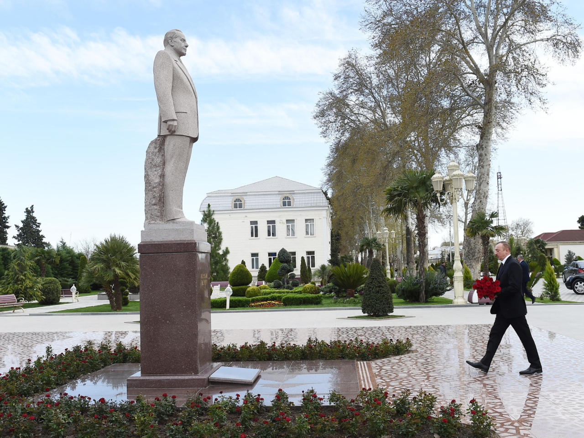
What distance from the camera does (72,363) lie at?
24.1 feet

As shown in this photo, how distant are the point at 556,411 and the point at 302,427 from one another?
270cm

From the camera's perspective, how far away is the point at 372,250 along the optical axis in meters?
46.6

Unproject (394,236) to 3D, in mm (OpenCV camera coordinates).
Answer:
(9577, 1614, 47219)

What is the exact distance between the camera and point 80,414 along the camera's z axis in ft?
15.7

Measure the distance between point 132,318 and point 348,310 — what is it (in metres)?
7.99

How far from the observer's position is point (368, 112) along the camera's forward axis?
114 ft

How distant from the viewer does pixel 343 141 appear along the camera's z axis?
37.6 metres

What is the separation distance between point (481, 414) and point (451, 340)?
615 cm

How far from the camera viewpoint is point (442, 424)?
4285 millimetres

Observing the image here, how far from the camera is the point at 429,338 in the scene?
10.6 meters

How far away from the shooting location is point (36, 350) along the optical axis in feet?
35.0

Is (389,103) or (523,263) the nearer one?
(523,263)

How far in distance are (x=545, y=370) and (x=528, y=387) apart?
125 centimetres

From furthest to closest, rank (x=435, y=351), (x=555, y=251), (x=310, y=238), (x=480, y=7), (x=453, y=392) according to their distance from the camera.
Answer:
(x=555, y=251)
(x=310, y=238)
(x=480, y=7)
(x=435, y=351)
(x=453, y=392)

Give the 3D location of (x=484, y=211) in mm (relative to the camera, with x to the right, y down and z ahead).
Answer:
(9365, -355, 24703)

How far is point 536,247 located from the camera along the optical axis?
57.3 meters

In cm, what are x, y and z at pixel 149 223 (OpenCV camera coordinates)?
(-179, 6, 639)

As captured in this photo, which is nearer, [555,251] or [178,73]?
[178,73]

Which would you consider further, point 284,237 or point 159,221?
point 284,237

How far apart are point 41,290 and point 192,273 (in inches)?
1019

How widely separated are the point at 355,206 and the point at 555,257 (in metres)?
45.4

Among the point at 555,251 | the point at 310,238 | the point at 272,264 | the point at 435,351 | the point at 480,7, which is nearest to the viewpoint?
the point at 435,351
